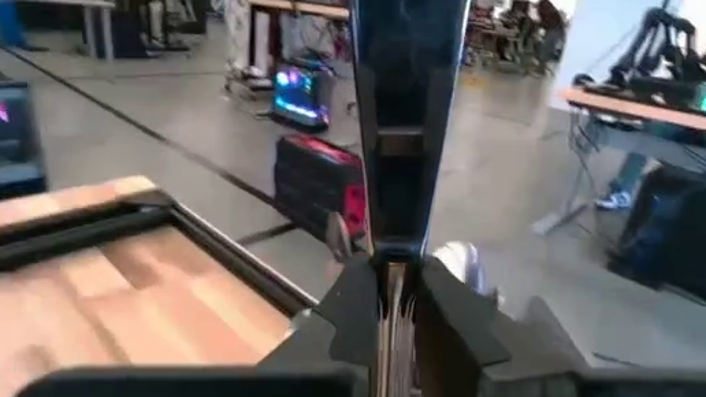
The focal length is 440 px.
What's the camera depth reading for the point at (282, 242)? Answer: approx. 1.93 m
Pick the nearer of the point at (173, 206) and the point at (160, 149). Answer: the point at (173, 206)
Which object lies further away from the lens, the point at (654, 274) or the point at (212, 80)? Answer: the point at (212, 80)
